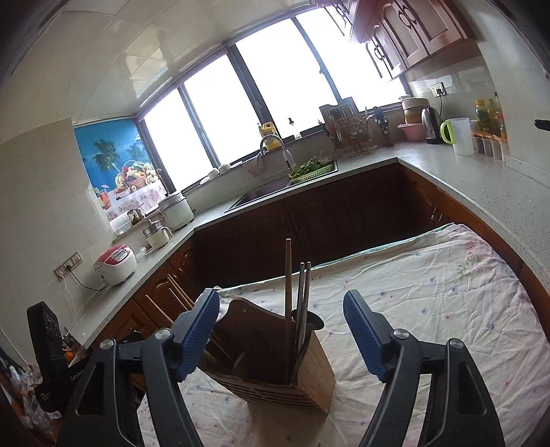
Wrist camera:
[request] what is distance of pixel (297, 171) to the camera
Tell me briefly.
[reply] That's 1.34 metres.
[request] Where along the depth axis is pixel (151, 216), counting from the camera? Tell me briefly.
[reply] I'd say 1.71 metres.
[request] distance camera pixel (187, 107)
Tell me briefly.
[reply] It's roughly 1.75 metres from the lens.
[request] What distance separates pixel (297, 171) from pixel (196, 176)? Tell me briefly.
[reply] Looks like 1.31 metres.
